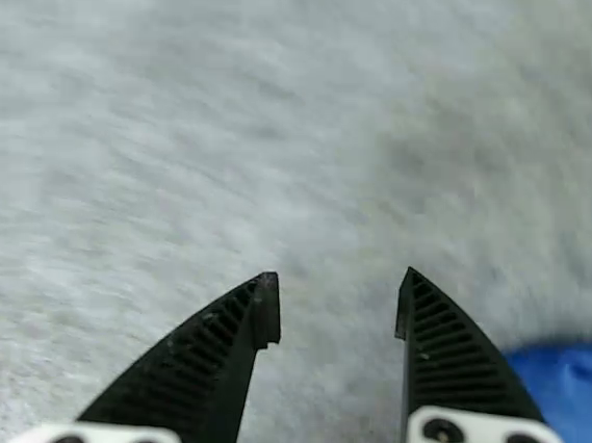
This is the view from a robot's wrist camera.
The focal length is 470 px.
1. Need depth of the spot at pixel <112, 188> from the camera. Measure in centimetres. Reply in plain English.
The spot at pixel <112, 188> is at a depth of 16.0 centimetres.
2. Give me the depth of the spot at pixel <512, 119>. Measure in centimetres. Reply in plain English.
The depth of the spot at pixel <512, 119> is 14.1 centimetres.
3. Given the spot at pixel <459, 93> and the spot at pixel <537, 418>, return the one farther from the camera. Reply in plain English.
Between the spot at pixel <537, 418> and the spot at pixel <459, 93>, the one that lies farther from the camera is the spot at pixel <459, 93>.
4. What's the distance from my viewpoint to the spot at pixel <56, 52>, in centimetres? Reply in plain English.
Along the camera's viewing axis, the spot at pixel <56, 52> is 13.6 centimetres out.
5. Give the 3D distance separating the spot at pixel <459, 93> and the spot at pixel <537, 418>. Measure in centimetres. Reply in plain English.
The Euclidean distance from the spot at pixel <459, 93> to the spot at pixel <537, 418> measures 9.1 centimetres.
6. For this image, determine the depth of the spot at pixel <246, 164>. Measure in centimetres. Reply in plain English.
Looking through the camera, the spot at pixel <246, 164> is about 15.3 centimetres away.
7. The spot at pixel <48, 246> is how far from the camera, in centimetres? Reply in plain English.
The depth at the spot at pixel <48, 246> is 17.6 centimetres.
